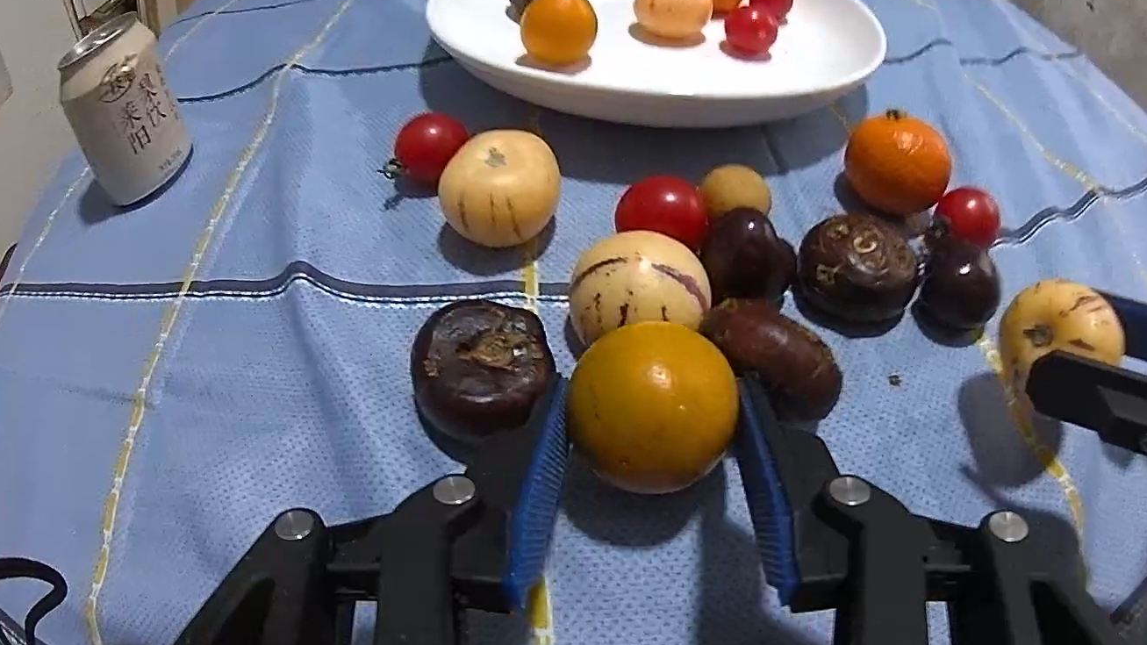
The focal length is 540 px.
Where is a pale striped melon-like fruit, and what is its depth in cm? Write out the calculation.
Pixel: (638, 289)
Edges: (569, 294), (706, 274)
Apparent span = √((706 - 569)² + (294 - 274)²) = 138 px
Physical span ≈ 3.8 cm
Distance = focal length · physical span / apparent span = 540 · 3.8 / 138 = 14.9 cm
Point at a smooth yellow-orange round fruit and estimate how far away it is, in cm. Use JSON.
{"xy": [654, 407], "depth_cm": 10.0}
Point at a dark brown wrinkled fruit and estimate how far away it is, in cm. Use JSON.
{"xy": [483, 368], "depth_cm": 13.1}
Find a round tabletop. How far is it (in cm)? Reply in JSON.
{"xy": [219, 223], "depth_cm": 18.2}
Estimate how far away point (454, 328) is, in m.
0.136
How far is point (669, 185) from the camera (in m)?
0.174
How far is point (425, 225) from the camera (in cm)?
18.9
